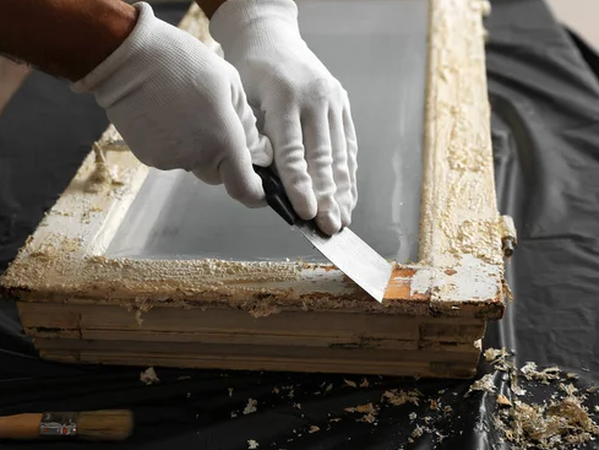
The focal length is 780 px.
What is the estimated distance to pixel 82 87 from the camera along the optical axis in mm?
891

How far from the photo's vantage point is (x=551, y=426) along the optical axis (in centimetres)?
89

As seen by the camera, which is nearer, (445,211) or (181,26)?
(445,211)

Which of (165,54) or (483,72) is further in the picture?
(483,72)

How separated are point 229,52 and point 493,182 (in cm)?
42

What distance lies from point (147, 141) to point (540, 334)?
56cm

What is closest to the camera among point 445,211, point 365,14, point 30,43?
point 30,43

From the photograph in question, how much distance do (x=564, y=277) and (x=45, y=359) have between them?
2.36ft

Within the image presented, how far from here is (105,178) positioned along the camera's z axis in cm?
114

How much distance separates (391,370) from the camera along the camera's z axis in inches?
38.7

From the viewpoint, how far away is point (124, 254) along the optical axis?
40.9 inches

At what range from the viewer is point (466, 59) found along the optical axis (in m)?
1.43

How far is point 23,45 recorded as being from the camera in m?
0.84

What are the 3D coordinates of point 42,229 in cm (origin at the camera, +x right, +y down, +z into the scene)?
(-34, 1, 104)

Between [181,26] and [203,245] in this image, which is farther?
[181,26]

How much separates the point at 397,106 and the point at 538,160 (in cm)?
26

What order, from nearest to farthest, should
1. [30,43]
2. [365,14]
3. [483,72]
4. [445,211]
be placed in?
[30,43] → [445,211] → [483,72] → [365,14]

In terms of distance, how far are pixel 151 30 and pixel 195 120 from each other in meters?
0.11

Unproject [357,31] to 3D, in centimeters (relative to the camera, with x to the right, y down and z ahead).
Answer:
(12, -41, 165)

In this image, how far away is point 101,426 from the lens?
0.90 metres

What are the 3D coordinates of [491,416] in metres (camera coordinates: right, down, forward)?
(0.22, 0.22, 0.92)

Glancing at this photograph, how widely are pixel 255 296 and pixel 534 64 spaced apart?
1.01 m

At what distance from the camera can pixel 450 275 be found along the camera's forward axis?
0.93m
